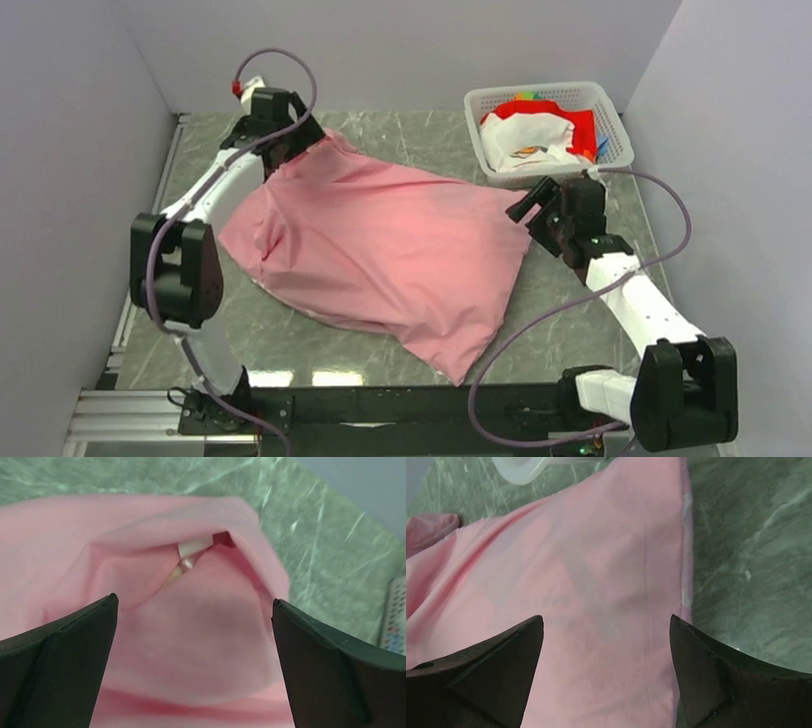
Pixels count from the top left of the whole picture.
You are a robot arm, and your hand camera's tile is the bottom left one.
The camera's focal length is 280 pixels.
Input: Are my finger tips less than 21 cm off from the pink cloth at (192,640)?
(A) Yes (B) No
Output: A
